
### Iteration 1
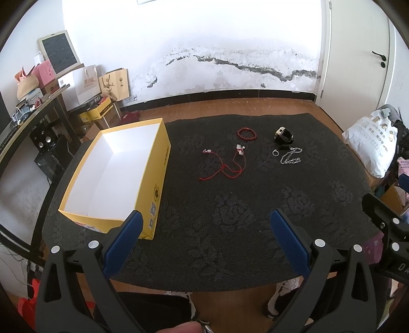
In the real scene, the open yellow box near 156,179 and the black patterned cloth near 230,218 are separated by 19 cm, point to point.
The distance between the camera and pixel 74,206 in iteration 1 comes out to 30 cm.

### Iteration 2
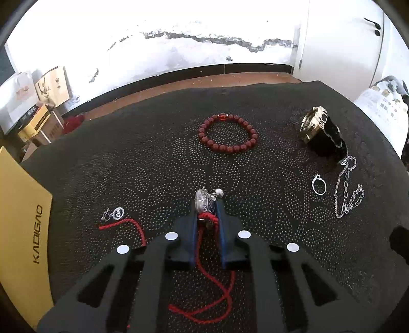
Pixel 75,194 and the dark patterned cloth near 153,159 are 11 cm apart.
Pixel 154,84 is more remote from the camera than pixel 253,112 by 100 cm.

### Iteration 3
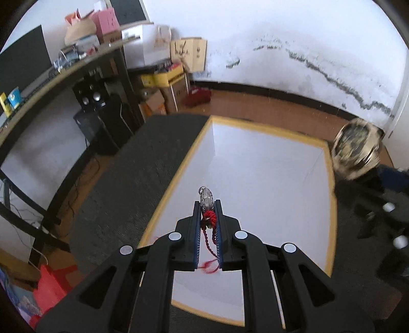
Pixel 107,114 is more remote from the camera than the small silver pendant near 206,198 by 66 cm.
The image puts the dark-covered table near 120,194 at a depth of 34 cm.
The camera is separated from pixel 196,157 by 27 cm.

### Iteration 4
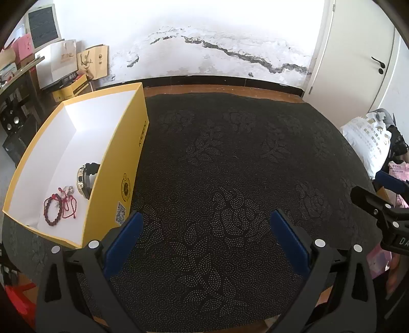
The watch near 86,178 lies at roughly 21 cm from the camera.
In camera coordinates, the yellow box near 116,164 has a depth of 18 cm.
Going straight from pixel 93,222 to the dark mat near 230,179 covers 22 cm.
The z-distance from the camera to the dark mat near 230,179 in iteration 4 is 27 cm.
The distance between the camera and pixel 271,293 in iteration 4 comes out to 15 cm.
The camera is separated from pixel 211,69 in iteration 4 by 136 cm.
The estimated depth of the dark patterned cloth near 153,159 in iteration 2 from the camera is 17 cm.
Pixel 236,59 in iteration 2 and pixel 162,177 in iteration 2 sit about 150 cm from each other.
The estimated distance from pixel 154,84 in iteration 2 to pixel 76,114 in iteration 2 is 85 cm.
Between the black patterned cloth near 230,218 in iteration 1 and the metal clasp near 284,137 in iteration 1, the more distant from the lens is the metal clasp.
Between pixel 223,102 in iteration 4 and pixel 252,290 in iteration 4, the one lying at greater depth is pixel 223,102 in iteration 4.
